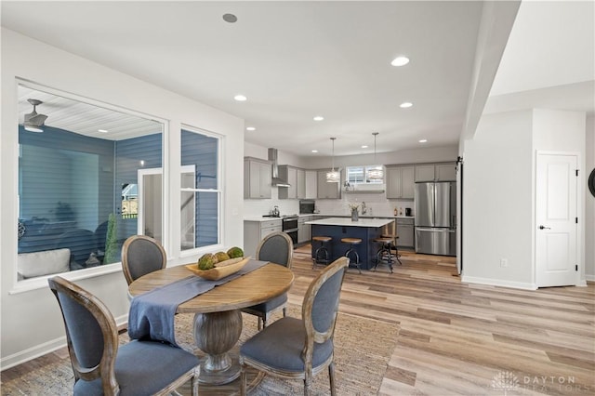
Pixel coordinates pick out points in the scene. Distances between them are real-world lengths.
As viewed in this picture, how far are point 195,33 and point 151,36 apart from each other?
40 cm

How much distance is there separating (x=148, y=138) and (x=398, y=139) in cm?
517

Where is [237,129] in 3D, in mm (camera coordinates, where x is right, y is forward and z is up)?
(-986, 4617, 1123)

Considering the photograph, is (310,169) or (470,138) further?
(310,169)

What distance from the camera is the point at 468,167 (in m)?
4.56

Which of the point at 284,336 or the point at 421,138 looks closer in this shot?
the point at 284,336

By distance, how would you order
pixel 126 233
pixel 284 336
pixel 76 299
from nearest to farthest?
pixel 76 299 → pixel 284 336 → pixel 126 233

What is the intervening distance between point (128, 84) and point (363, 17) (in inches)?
100

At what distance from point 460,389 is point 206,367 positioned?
1882 millimetres

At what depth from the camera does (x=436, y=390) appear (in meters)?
1.99

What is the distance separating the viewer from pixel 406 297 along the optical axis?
3.91 meters

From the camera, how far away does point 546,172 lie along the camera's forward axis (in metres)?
4.21

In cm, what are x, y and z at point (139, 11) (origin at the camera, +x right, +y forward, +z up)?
(-113, 201, 134)

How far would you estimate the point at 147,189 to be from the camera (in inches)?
138

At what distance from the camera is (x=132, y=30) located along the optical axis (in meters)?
2.25

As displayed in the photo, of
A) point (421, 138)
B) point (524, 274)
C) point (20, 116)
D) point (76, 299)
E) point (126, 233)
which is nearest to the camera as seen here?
point (76, 299)

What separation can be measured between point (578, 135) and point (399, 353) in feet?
14.6

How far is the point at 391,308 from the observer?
3.52m

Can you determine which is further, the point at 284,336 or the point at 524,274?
the point at 524,274

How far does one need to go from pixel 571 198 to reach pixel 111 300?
6363mm

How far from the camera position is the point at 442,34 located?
2.28 meters

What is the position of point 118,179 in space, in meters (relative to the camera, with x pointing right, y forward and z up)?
(-2.05, 3.22, 0.21)

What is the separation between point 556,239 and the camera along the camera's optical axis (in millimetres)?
4262
